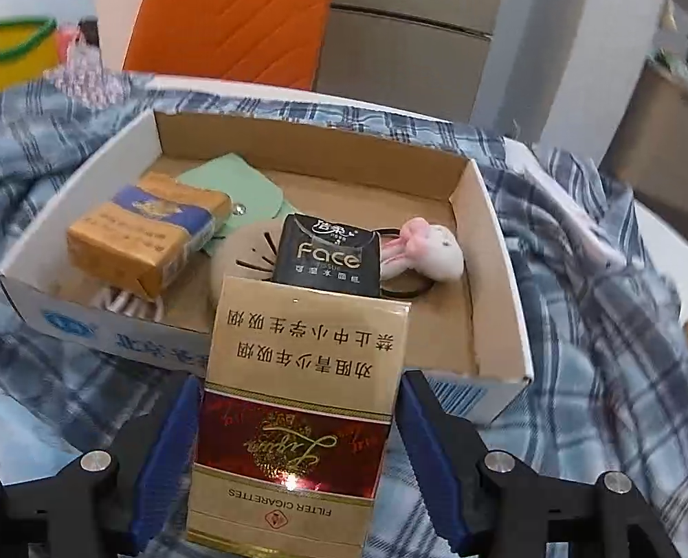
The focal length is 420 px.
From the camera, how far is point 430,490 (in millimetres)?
85

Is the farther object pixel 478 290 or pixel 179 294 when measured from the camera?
pixel 478 290

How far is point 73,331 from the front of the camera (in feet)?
0.54

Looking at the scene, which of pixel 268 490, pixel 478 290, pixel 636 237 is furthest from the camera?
pixel 636 237

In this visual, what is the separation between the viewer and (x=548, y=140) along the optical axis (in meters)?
1.11

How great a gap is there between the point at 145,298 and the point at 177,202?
6.2 centimetres

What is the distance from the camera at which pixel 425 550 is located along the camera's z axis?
5.78 inches

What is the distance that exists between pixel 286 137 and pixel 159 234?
13.9cm

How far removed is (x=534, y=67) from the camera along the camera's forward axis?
1.16 metres

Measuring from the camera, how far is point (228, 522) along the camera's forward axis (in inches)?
4.21

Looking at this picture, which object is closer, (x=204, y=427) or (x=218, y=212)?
(x=204, y=427)

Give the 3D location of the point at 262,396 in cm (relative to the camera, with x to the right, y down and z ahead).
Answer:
(-2.2, 3.2, 11.2)

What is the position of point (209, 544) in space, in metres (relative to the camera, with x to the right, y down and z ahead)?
(-0.038, 0.081, 0.105)

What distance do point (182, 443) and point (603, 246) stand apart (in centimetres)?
28.1

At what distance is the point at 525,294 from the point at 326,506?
188 mm

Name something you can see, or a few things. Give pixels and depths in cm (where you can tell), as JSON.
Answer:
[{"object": "black tissue pack", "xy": [327, 255], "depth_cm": 19.0}, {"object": "mint pouch", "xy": [229, 182]}, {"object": "pink plush hair tie", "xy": [425, 246]}, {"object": "yellow-and-blue pack", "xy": [147, 239], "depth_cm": 17.5}, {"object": "plaid shirt", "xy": [592, 287], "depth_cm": 23.8}, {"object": "cardboard tray", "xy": [497, 246], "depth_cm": 21.9}]

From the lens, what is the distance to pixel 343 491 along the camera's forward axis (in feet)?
0.36

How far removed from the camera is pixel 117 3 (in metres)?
1.28
